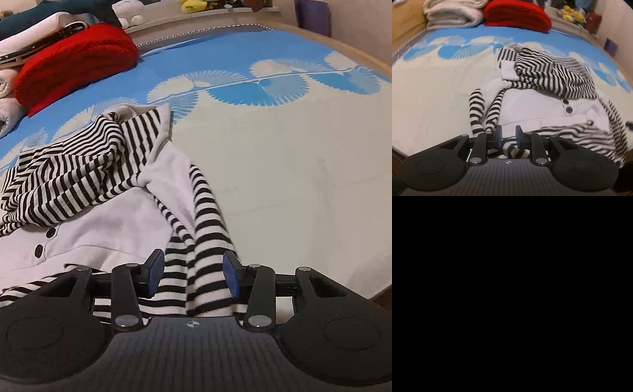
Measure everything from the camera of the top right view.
quick check: the folded red knit located at (516, 16) or the striped garment located at (542, 93) closer to cam?

the striped garment

depth from camera for the point at (553, 78)

322mm

In this picture, how far from the camera is the folded cream blanket located at (452, 16)?

669mm

